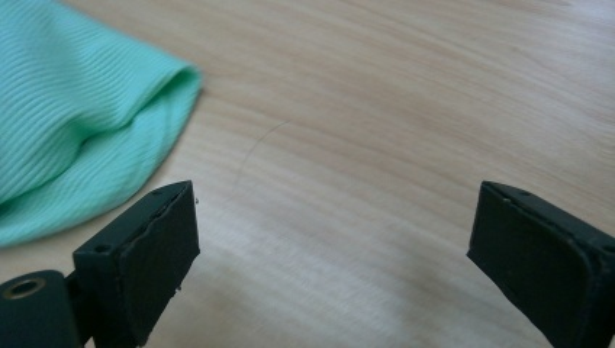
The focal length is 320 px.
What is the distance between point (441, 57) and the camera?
168 mm

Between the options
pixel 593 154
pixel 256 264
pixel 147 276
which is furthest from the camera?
pixel 593 154

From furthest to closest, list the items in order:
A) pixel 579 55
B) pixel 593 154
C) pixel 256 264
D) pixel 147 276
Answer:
pixel 579 55 > pixel 593 154 > pixel 256 264 > pixel 147 276

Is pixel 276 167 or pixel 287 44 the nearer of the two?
pixel 276 167

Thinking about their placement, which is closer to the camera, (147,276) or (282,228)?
(147,276)

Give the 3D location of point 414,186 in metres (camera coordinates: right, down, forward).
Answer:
(0.045, 0.005, 0.131)

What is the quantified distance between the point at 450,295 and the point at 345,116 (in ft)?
0.281

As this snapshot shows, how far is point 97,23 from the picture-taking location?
0.153 metres

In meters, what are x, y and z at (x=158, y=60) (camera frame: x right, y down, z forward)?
(-0.067, -0.053, 0.143)

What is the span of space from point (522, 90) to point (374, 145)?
0.085 meters

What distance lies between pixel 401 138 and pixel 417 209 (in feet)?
0.113

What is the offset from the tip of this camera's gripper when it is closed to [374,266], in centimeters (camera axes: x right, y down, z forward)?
(1.6, 2.5, 0.3)

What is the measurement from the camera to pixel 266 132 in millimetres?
144

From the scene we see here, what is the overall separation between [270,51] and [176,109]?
0.060 metres

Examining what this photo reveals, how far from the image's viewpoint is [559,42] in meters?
0.173

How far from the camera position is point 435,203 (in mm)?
127

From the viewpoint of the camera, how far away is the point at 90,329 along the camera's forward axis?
5.8 centimetres

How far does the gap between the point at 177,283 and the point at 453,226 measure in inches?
3.95

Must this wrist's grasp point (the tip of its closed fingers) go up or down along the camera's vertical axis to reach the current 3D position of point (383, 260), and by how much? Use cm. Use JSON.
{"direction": "down", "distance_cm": 2.3}

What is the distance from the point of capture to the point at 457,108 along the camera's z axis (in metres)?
0.151

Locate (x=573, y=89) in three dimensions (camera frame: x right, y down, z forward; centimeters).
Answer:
(13.5, -4.3, 15.8)

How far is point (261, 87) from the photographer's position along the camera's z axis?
0.156 metres

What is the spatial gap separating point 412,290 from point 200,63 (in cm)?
14.6

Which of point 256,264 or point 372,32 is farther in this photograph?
point 372,32

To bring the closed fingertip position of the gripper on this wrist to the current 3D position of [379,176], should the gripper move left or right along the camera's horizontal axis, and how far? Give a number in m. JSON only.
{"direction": "right", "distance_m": 0.022}

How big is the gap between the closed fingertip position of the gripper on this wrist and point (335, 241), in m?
0.019

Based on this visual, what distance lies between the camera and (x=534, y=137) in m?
0.144
